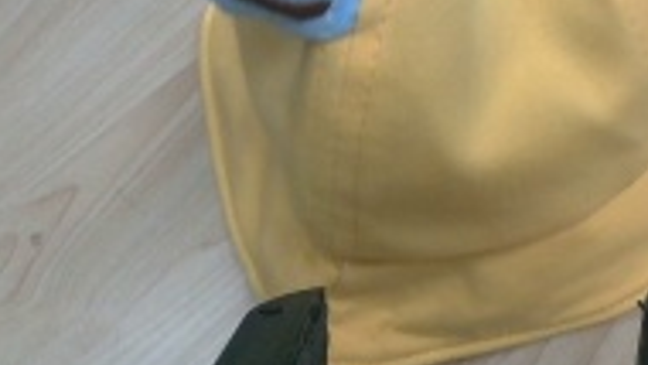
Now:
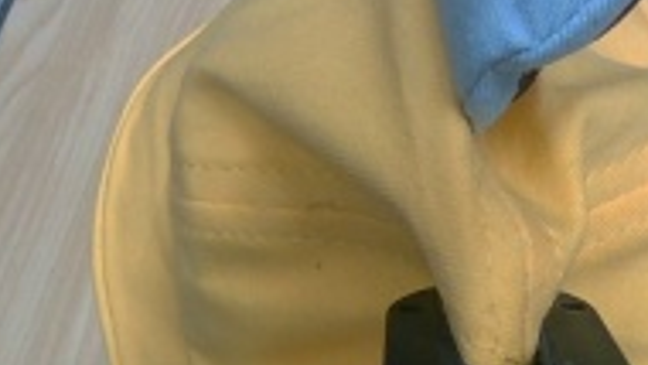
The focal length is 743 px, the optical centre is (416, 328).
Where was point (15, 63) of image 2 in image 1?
out of view
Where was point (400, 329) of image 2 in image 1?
on the gripper
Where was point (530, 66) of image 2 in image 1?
moved
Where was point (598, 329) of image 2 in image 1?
on the gripper
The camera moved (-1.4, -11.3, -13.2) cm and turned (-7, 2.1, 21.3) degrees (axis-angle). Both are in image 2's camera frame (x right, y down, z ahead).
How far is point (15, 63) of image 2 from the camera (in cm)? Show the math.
In image 1: out of view, so can't triangulate
Depth ≈ 40.7 cm
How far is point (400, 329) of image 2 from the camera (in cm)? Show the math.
In image 1: it moves with the camera, so can't triangulate
Depth ≈ 9.8 cm
